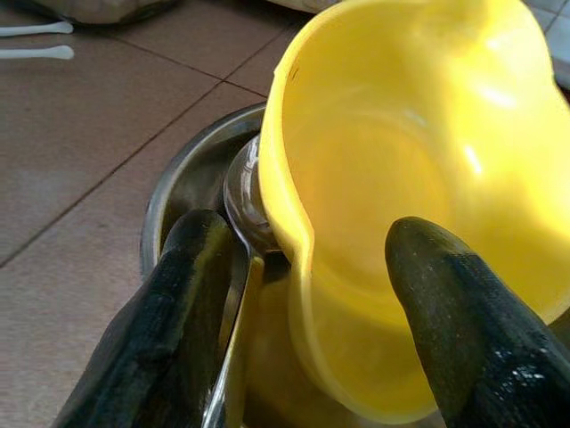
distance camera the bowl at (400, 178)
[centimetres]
15.9

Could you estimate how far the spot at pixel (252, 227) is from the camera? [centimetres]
12.6

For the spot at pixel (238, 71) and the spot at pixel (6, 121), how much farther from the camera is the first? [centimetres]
6.5

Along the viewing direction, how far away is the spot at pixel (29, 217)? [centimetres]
14.5

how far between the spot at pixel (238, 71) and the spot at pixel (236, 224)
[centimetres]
15.2

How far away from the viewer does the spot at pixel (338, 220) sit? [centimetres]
14.5

